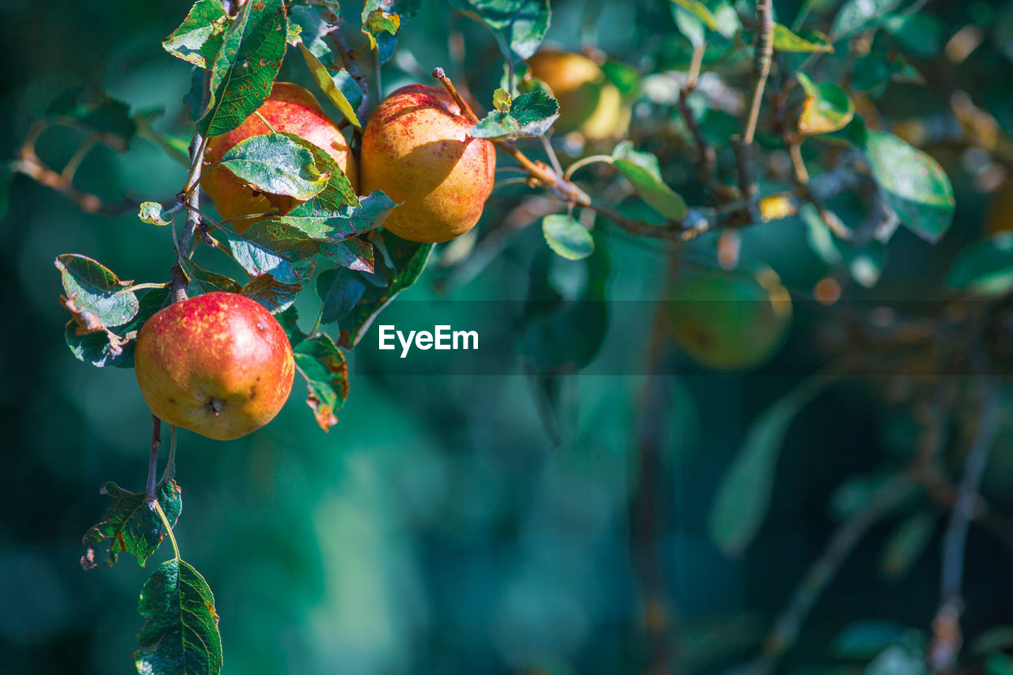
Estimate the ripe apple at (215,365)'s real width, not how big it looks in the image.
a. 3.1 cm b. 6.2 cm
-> b. 6.2 cm
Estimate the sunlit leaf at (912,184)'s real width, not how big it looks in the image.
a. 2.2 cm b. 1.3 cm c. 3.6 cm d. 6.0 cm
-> c. 3.6 cm
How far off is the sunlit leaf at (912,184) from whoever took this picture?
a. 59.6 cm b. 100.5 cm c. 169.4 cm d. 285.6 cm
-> a. 59.6 cm
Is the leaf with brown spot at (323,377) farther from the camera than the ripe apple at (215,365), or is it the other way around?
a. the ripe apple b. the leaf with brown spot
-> b. the leaf with brown spot
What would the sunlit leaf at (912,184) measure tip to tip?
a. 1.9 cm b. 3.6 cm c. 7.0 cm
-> c. 7.0 cm
